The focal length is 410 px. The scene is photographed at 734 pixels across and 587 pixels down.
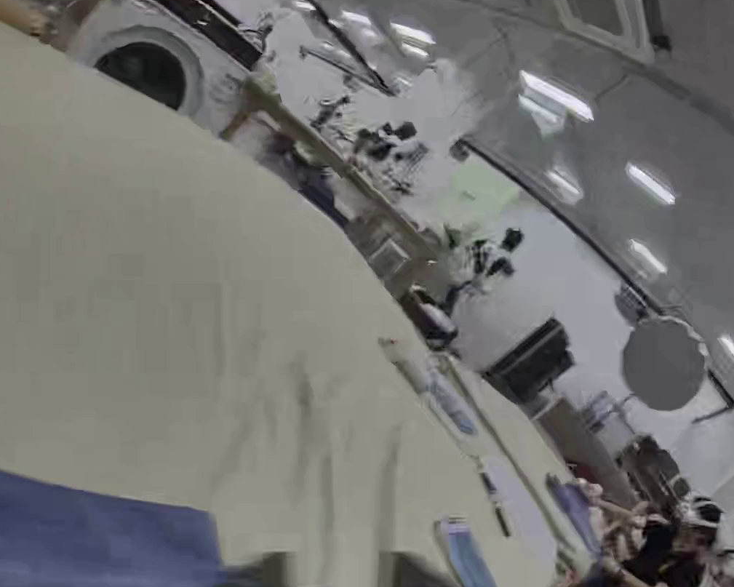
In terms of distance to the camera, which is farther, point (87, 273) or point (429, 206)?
point (429, 206)

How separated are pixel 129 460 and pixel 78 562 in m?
0.073

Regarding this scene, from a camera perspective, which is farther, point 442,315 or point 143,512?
point 442,315

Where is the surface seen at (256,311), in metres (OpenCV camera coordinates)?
(-0.123, 0.018, 0.454)

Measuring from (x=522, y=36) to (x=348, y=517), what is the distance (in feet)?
26.711

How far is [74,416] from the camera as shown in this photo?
0.182 meters

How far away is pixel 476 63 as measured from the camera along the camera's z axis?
6.374 meters

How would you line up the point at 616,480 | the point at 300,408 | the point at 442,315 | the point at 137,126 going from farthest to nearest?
the point at 442,315 → the point at 616,480 → the point at 137,126 → the point at 300,408

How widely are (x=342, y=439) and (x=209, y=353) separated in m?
0.157

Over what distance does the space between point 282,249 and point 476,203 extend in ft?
16.328

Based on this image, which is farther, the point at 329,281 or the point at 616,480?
the point at 616,480

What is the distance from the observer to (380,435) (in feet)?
1.505

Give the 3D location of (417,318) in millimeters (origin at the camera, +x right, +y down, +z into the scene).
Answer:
(513, 245, 4222)

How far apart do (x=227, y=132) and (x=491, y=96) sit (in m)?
6.636

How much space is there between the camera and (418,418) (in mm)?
597

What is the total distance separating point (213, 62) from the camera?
4.152 ft

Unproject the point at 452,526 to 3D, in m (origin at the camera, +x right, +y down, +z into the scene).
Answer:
(0.104, 0.262, 0.416)

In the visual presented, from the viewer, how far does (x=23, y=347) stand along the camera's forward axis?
0.601 feet

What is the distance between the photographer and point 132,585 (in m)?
0.134

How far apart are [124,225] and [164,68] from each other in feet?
3.943

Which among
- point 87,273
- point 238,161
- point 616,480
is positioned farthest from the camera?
point 616,480

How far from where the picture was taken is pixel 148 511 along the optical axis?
175 millimetres

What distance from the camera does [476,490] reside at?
0.553m
